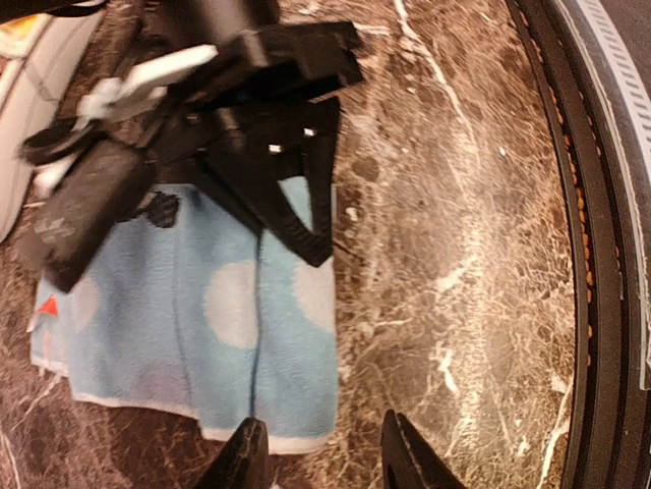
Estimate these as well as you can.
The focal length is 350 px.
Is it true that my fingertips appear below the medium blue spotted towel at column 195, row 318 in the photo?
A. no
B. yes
B.
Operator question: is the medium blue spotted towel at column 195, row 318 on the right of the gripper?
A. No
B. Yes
A.
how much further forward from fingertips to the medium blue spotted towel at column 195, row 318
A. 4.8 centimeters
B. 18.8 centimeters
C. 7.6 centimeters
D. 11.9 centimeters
C.
